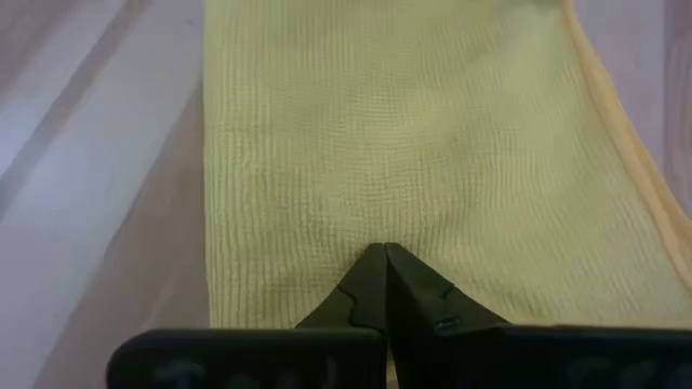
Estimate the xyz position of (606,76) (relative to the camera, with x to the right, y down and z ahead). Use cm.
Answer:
(9.7, -4.5, 13.0)

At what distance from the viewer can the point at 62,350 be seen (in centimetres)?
9.5

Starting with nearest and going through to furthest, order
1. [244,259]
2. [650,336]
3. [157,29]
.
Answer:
[650,336]
[244,259]
[157,29]

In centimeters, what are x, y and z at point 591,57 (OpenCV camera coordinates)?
(9.3, -5.3, 13.2)

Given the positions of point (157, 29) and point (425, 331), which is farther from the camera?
point (157, 29)

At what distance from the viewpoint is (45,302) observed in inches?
3.87

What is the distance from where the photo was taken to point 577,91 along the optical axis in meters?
0.130

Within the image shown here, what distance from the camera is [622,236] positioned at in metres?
0.114

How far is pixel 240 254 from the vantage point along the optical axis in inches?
4.10

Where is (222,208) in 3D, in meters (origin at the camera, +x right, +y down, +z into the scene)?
(-0.038, 0.004, 0.107)

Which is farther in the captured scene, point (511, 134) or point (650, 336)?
point (511, 134)

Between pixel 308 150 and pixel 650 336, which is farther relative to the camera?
pixel 308 150

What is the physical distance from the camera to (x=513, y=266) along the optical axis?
0.359ft

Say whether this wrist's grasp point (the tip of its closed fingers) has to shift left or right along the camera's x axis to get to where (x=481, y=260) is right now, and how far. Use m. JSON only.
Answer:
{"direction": "right", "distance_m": 0.032}

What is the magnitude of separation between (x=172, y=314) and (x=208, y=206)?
0.032m

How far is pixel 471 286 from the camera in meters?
0.107

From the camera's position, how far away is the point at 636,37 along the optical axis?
0.444 ft

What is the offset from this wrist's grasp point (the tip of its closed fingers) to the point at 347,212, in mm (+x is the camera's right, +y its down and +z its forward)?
(-10, -14, 1)

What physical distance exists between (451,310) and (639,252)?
0.088 metres

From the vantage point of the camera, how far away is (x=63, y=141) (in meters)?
0.112

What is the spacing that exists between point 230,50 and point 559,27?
0.412 ft

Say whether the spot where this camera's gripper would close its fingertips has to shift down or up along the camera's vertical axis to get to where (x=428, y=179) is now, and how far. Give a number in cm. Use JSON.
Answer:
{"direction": "up", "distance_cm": 2.4}

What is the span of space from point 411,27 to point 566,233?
9.1 cm

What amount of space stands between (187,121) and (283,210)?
44mm

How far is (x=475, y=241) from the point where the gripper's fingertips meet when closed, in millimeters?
31

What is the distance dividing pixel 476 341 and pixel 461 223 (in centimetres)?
6.9

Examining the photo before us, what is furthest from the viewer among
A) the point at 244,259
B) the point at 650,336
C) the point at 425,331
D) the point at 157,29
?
the point at 157,29
